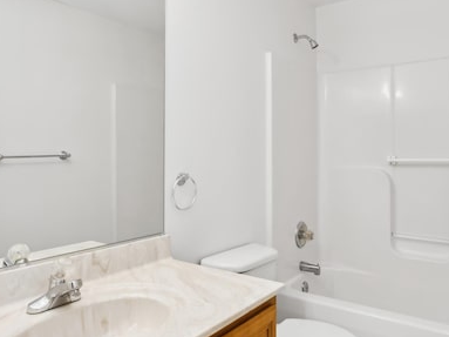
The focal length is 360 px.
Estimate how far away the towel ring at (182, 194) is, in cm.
163.3
